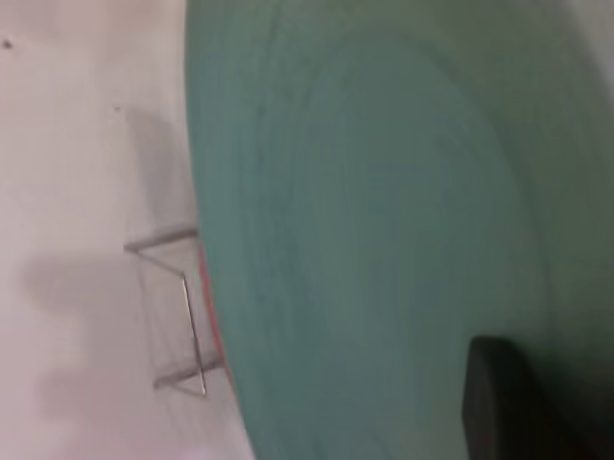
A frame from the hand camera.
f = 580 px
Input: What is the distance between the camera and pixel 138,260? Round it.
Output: ~36 cm
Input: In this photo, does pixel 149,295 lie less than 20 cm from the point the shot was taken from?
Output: no
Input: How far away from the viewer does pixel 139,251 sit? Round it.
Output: ~36 cm
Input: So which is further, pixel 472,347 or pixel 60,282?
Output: pixel 60,282
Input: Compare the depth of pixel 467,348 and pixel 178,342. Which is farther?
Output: pixel 178,342
